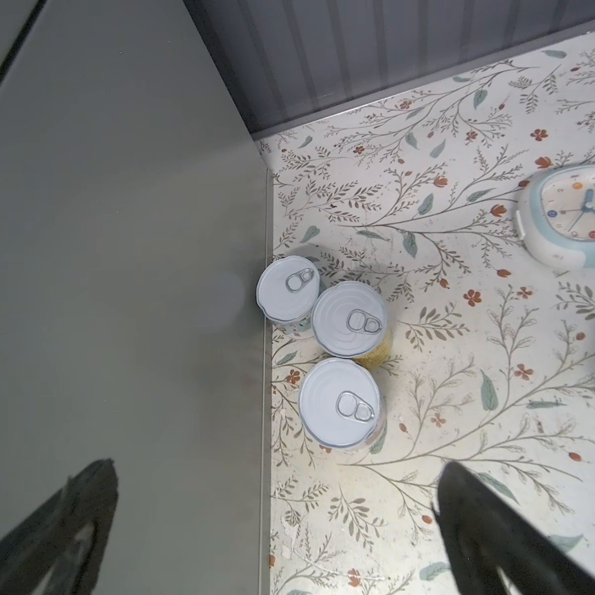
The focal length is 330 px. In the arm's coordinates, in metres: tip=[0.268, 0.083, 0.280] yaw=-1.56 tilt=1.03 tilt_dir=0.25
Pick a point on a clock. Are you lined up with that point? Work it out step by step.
Clock: at (586, 213)
Spot straight below the gripper: (377, 487)
Gap right in the picture ≈ 0.230 m
Gap up in the picture ≈ 0.211 m
Picture right, in the arm's axes = (cos(yaw), sin(yaw)) = (cos(-1.56), sin(-1.56)) = (0.011, -1.000)
Picture up, in the arm's axes = (-sin(yaw), cos(yaw)) = (1.000, 0.011)
Move = gap right * picture right + gap up * picture up = 0.230 * (0.011, -1.000) + 0.211 * (1.000, 0.011) = (0.214, -0.228) m
New position = tip + move = (0.268, 0.083) + (0.214, -0.228) = (0.482, -0.145) m
Length of the move = sqrt(0.214^2 + (-0.228)^2) = 0.313 m
Lined up (within 0.02 m)? 0.313 >= 0.02, so no
